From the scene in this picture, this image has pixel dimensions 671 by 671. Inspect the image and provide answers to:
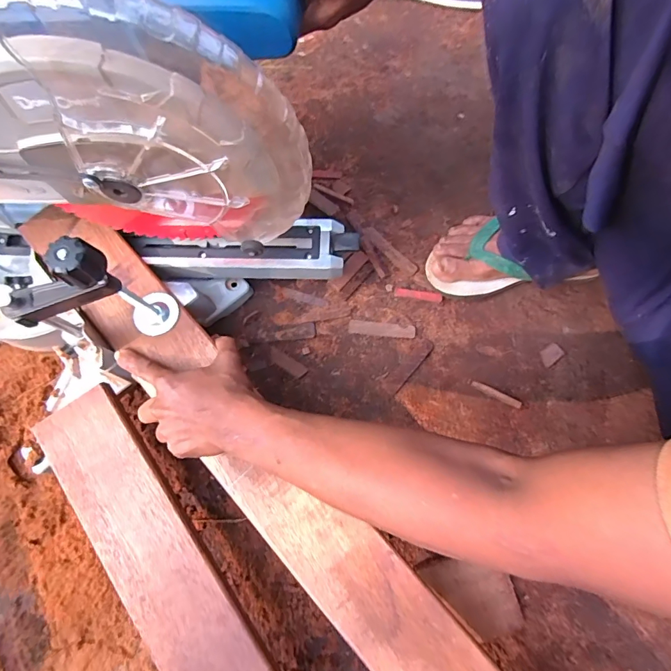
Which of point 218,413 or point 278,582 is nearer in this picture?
point 218,413

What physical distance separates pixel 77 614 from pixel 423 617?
38.7cm

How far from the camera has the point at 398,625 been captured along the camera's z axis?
38.8 centimetres

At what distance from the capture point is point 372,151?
2.061ft

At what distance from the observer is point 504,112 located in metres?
0.288

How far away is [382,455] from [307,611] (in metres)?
0.301

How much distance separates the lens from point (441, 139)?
0.628 m

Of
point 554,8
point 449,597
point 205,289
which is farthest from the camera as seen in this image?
point 205,289

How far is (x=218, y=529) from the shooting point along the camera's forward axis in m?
0.508

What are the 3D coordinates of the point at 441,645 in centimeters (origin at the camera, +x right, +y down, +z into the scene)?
(9.7, 28.3, 38.3)

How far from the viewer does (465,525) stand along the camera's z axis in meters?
0.258

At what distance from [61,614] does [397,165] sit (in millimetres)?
712

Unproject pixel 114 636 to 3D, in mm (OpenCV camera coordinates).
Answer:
(-249, 338, 471)

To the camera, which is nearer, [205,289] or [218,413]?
[218,413]

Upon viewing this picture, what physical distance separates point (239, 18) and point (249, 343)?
0.359m

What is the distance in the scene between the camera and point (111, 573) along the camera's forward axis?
42.0 cm

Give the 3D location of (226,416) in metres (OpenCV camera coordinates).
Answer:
(-0.099, 0.073, 0.379)

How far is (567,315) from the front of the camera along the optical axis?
563 mm

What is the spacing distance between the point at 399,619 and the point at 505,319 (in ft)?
1.236

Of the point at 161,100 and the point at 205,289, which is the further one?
the point at 205,289

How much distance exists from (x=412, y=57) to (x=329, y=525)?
0.694 m

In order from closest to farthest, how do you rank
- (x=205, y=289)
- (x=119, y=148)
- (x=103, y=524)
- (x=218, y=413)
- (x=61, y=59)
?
(x=61, y=59) → (x=119, y=148) → (x=218, y=413) → (x=103, y=524) → (x=205, y=289)

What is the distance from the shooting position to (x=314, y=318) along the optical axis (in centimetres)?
57.5
